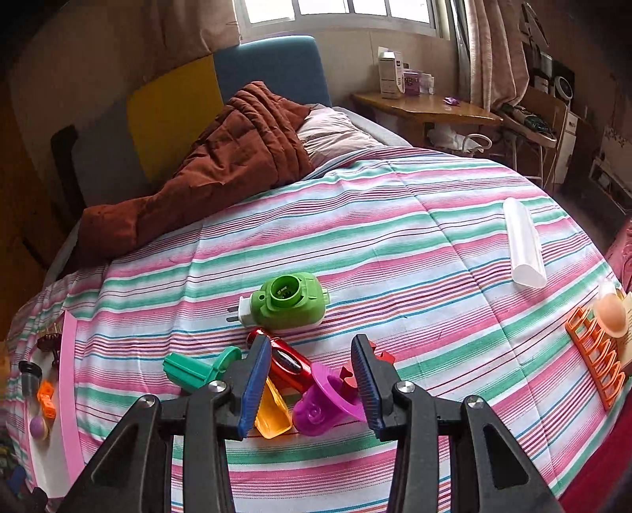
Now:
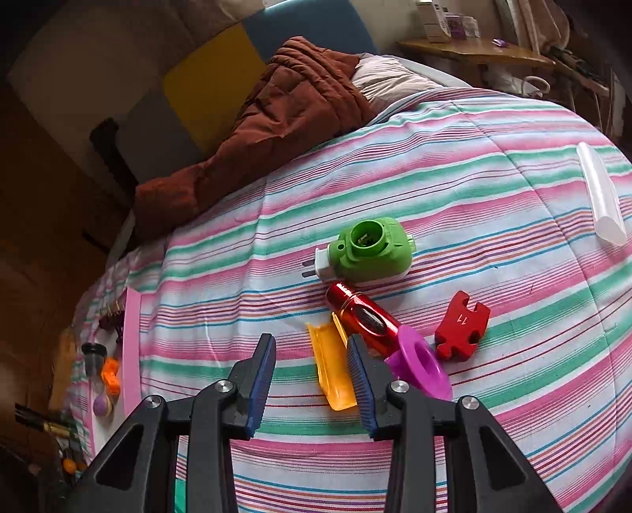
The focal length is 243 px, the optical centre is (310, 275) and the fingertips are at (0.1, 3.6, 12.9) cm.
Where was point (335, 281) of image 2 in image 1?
[255, 327]
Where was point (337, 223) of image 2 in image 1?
[261, 274]
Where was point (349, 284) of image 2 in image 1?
[268, 330]
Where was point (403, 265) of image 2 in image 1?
[316, 316]
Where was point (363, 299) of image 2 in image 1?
[281, 343]
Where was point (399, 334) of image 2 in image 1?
[313, 373]
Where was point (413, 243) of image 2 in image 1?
[327, 296]
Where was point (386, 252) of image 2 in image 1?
[301, 304]
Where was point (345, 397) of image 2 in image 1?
[273, 427]
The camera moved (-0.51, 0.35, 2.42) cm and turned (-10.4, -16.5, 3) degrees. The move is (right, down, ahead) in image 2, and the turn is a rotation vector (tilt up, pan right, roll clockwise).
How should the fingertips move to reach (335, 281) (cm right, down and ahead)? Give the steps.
Same point in image 1: (255, 327)
Lens distortion: small
Without the rotation = (255, 327) rotated by (10.4, 16.5, -3) degrees = (328, 282)
Shift in x = 328 - 335 = -7 px, too small to triangulate
Depth by eye ≈ 18.6 cm
Right of the camera = (x - centre x) * depth / focal length = (335 - 310) * 18.6 / 243 = 1.9 cm
Down from the camera = (y - centre y) * depth / focal length = (281 - 275) * 18.6 / 243 = 0.5 cm
Offset = (right, down, depth) - fingertips = (1.9, 0.5, 18.6) - (0.1, 3.6, 12.9) = (1.8, -3.1, 5.7) cm
Between the fingers? no
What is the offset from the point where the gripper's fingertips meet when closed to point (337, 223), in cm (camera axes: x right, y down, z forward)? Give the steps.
Same point in image 1: (261, 274)
Lens distortion: small
Without the rotation = (261, 274) rotated by (10.4, 16.5, -3) degrees = (330, 230)
Shift in x = 330 - 337 = -7 px, too small to triangulate
Depth by eye ≈ 24.4 cm
Right of the camera = (x - centre x) * depth / focal length = (337 - 310) * 24.4 / 243 = 2.7 cm
Down from the camera = (y - centre y) * depth / focal length = (223 - 275) * 24.4 / 243 = -5.2 cm
Offset = (right, down, depth) - fingertips = (2.7, -5.2, 24.4) - (0.1, 3.6, 12.9) = (2.6, -8.8, 11.5) cm
Between the fingers? no
